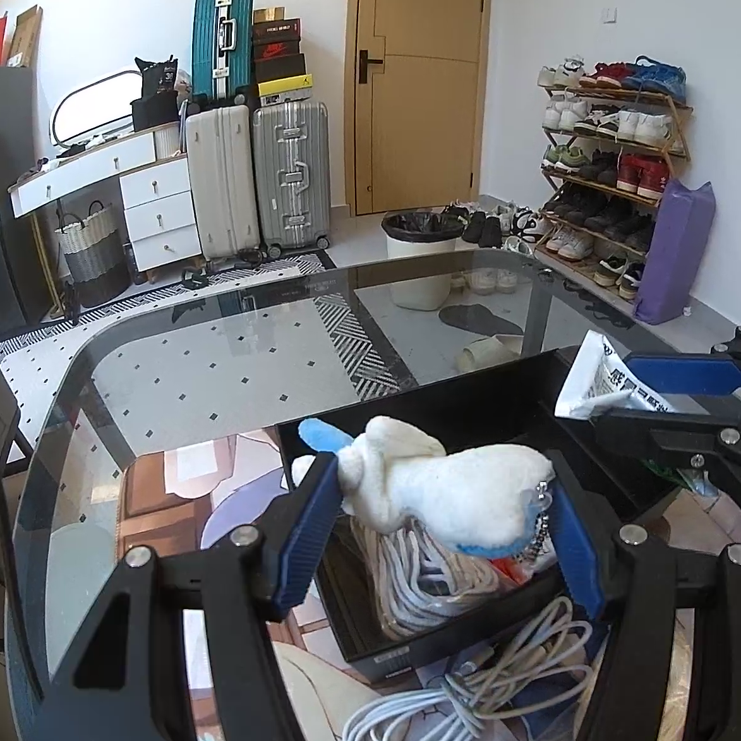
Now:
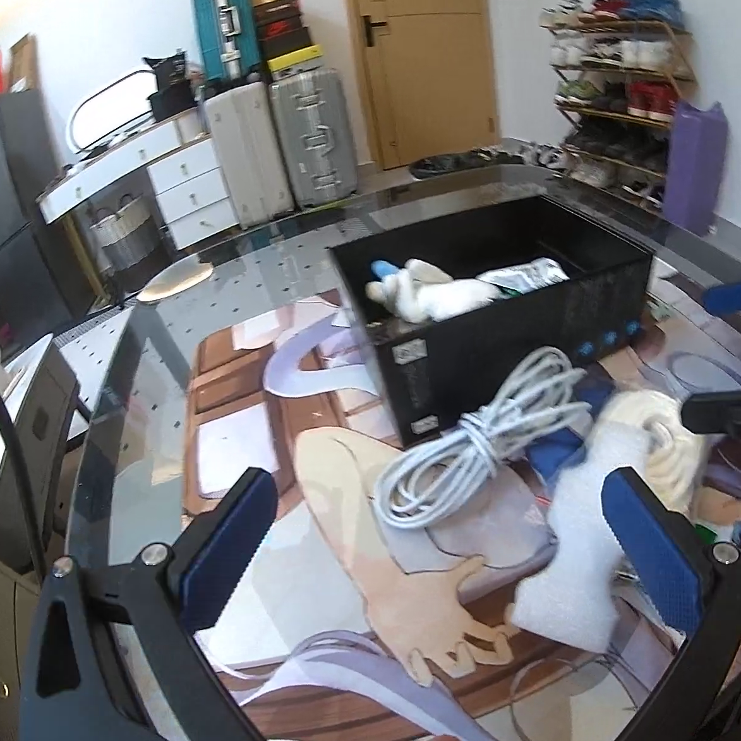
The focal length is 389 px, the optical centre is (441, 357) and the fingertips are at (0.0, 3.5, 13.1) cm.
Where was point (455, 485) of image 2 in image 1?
out of view
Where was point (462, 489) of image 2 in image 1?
out of view
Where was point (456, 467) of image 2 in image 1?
[436, 732]
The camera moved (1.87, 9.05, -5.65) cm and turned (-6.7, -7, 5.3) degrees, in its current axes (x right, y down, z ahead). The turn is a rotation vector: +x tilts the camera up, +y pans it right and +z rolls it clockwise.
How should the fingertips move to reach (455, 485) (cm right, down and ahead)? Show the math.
In image 1: out of view, so can't triangulate
Estimated depth ~ 17.2 cm
Right of the camera ~ 0.7 cm
Down from the camera ~ 5.9 cm
Offset = (right, down, depth) - fingertips = (0.7, 5.9, 17.2) - (0.0, 3.5, 13.1) = (0.7, 2.4, 4.1) cm
Would the fingertips close on that exact spot? no
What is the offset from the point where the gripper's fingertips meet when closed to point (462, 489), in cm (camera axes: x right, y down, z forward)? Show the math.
In image 1: out of view, so can't triangulate
Estimated depth ~ 16.9 cm
Right of the camera ~ 1.0 cm
Down from the camera ~ 6.0 cm
Offset = (right, down, depth) - fingertips = (1.0, 6.0, 16.9) - (0.0, 3.5, 13.1) = (1.0, 2.5, 3.8) cm
Would the fingertips close on that exact spot? no
